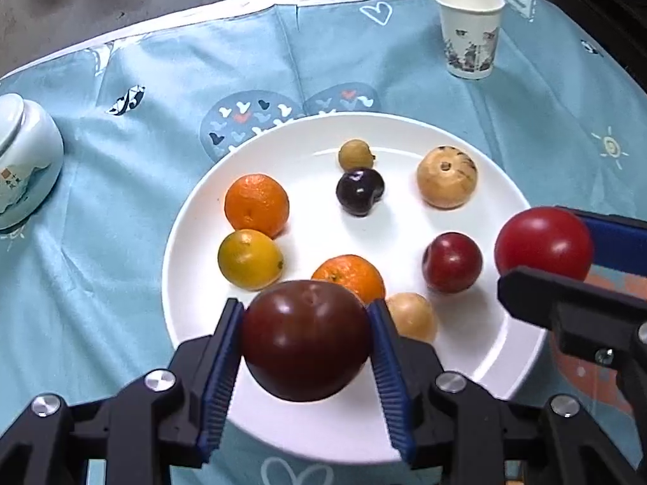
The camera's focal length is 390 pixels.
1. If the white plate near x=479, y=342 stays put, which way does the dark purple fruit near x=362, y=187 go to reach it, right or left?
right
2. Is the dark purple fruit near x=362, y=187 too wide for a parallel gripper with a 6 centimeters stroke? Reply YES or NO.
NO
3. If the camera stays put, does the tan round fruit near x=447, y=173 need to go right or left to end up horizontally centred?
left
4. Up or down in the image: which way must the white plate near x=479, y=342 move to reach the tan round fruit near x=447, y=173?
up
